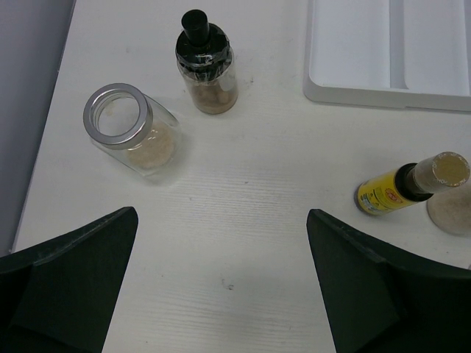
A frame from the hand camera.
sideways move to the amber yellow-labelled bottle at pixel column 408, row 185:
15.8 cm to the right
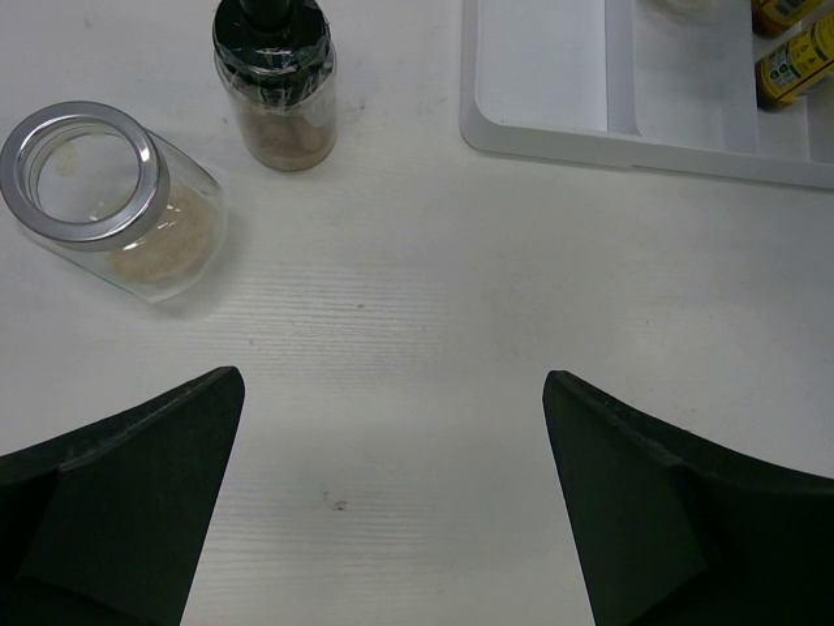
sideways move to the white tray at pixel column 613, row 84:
16.0 cm to the right
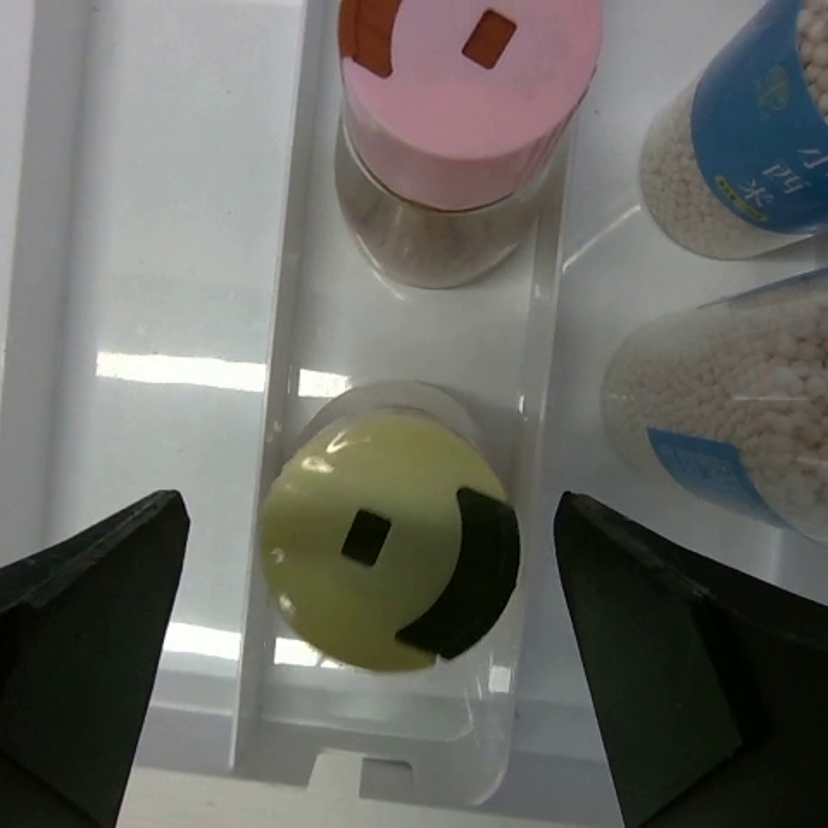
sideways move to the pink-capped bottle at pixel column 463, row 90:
1.7 cm to the right
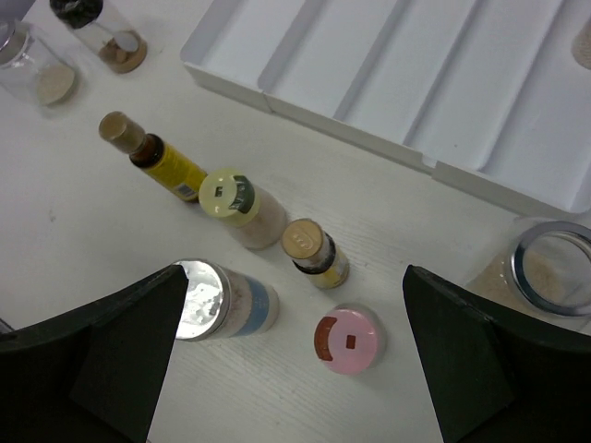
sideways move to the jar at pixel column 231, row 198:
5.3 cm to the left
